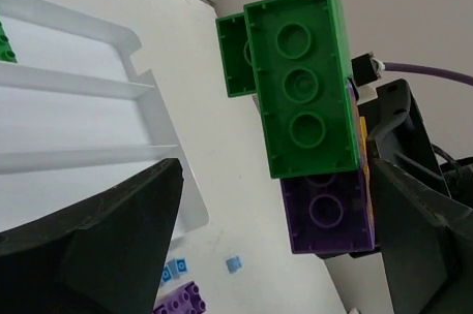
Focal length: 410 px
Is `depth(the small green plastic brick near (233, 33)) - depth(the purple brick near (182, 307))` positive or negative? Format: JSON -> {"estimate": "negative"}
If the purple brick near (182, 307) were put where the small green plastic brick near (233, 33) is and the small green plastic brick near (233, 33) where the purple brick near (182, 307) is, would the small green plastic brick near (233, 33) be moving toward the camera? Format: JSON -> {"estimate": "no"}
